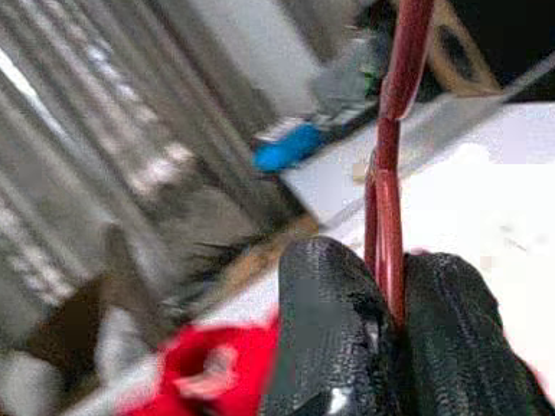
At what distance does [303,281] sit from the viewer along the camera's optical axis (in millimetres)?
77

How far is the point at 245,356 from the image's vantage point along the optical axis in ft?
0.98

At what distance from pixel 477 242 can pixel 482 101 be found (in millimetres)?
632

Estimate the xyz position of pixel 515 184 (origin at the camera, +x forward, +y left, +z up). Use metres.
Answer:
(0.358, -0.153, 0.015)

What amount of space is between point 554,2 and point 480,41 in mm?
124

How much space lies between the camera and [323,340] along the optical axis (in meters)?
0.06

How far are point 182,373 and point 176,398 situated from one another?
0.072ft

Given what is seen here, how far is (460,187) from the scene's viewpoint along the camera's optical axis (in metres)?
0.39

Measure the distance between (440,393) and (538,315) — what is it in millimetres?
261

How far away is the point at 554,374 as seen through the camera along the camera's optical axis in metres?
0.26

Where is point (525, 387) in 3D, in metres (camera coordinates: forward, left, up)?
(0.060, -0.027, -0.020)

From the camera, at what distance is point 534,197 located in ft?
1.09

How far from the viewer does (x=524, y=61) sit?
0.85 meters

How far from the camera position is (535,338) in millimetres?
281

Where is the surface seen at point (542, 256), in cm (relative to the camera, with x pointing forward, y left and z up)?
(30.5, -14.7, -2.7)

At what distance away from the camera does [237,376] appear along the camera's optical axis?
285 millimetres

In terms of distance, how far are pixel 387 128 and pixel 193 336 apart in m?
0.29
